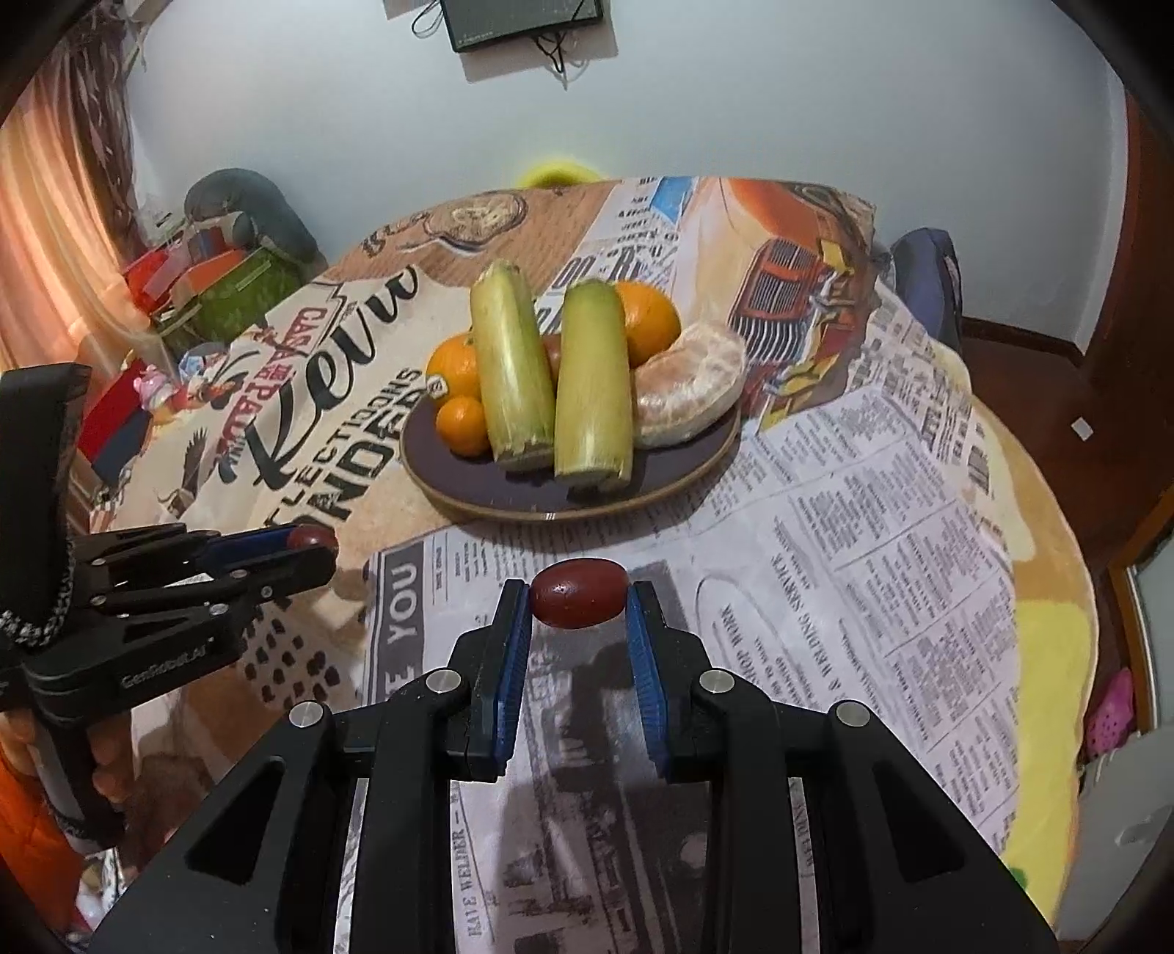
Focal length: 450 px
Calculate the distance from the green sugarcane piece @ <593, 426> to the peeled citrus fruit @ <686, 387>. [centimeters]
6.0cm.
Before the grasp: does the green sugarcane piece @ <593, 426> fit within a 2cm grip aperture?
No.
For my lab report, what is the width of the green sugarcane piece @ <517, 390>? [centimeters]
3.5cm.
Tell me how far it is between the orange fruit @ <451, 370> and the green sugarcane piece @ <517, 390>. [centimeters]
6.1cm.
